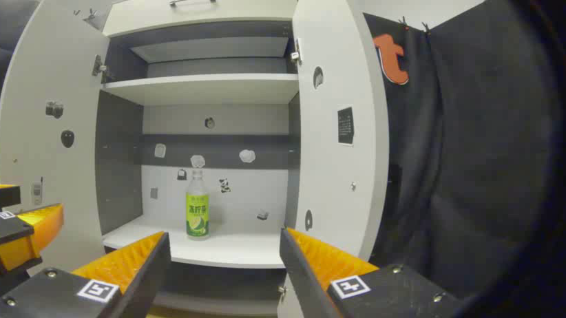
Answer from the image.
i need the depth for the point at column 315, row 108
Somewhere near 34.7 centimetres.

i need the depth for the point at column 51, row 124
Somewhere near 22.3 centimetres.

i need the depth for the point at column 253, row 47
Somewhere near 57.5 centimetres.

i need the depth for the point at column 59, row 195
Somewhere near 24.9 centimetres.

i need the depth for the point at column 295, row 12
Somewhere near 37.8 centimetres.

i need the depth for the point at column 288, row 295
Somewhere near 41.7 centimetres.

